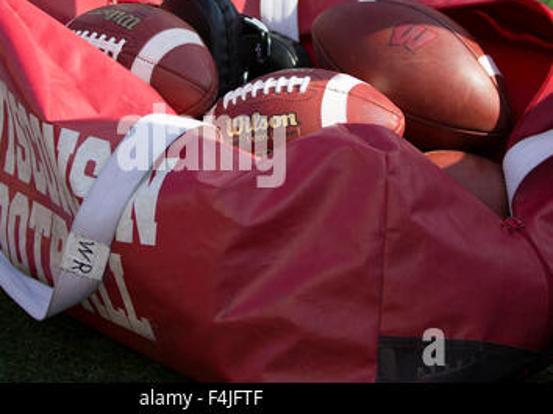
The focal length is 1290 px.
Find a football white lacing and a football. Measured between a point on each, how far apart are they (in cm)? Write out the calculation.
Football white lacing: at (267, 88), depth ≈ 158.9 cm
Football: at (419, 71), depth ≈ 160.9 cm
Gap in the image plane ≈ 19.2 cm
Depth gap = 160.9 - 158.9 = 2.0 cm
Total distance = √(gap in the image plane² + depth gap²) = √(19.2² + 2.0²) = 19.3 cm
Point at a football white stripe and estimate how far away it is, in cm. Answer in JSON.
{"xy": [161, 49], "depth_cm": 163.6}
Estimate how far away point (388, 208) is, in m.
1.34
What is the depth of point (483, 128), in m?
1.60
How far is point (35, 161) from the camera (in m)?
1.54
